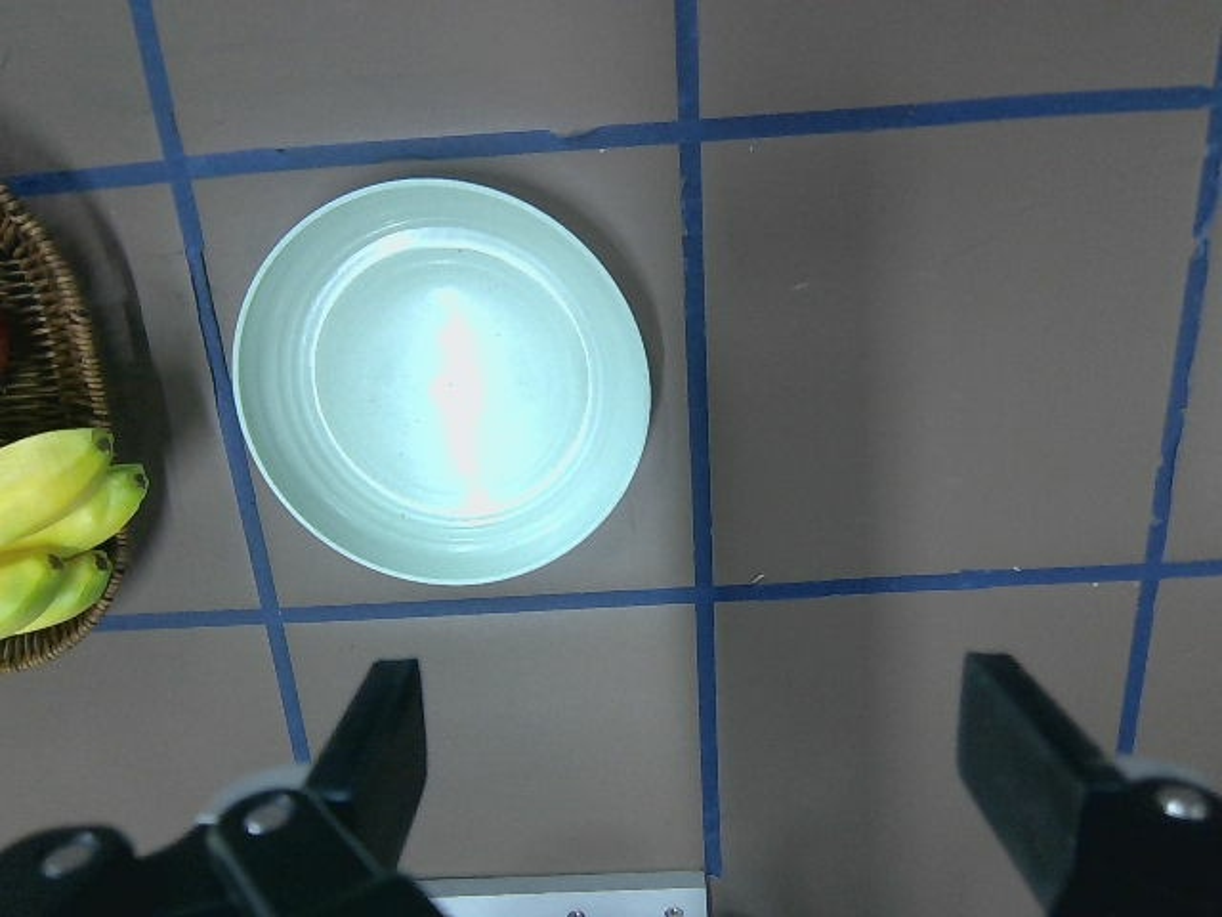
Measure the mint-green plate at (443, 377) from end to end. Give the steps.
True size: about 19.6 cm
Opposite edges: (235, 382), (648, 382)
Apparent size = 648 - 235 = 413 px
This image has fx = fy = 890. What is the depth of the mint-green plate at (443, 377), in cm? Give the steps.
Depth = focal length * true size / apparent size = 890 * 19.6 / 413 = 42.2 cm
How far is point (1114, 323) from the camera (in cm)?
43.1
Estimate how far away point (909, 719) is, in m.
0.510
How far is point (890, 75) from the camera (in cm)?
39.5
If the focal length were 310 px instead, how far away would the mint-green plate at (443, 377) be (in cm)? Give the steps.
Depth = focal length * true size / apparent size = 310 * 19.6 / 413 = 14.7 cm
